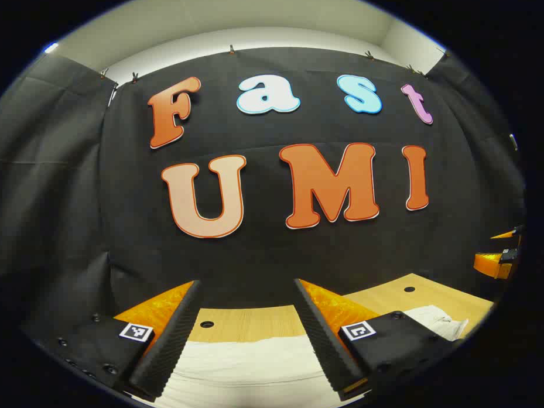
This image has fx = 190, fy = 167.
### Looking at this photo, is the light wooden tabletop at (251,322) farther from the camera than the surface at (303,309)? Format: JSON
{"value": true}

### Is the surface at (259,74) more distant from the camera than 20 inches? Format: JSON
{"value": true}

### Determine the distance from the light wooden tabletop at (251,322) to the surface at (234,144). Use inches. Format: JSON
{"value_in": 31.3}

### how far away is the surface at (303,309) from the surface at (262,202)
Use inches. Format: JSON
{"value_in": 21.7}

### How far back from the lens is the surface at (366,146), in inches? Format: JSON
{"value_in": 24.6}

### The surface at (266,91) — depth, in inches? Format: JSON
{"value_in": 25.3}

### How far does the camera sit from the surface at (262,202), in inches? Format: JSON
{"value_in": 25.7}

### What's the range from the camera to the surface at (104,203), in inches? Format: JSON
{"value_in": 22.3}

